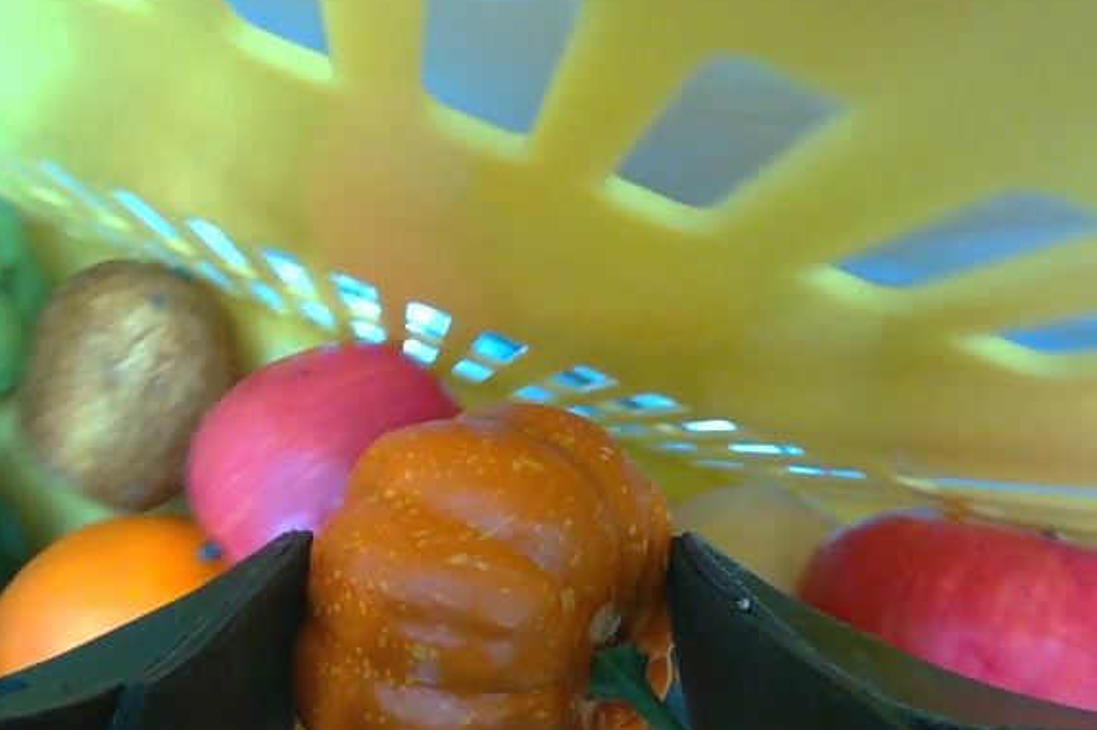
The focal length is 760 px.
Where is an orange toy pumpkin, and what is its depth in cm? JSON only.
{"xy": [473, 640], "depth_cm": 10.3}
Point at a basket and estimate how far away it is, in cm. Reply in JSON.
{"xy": [542, 198], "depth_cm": 6.8}
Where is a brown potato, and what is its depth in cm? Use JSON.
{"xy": [118, 379], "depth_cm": 18.9}
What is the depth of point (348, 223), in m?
0.099
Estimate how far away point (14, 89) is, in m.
0.097
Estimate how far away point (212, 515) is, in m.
0.174
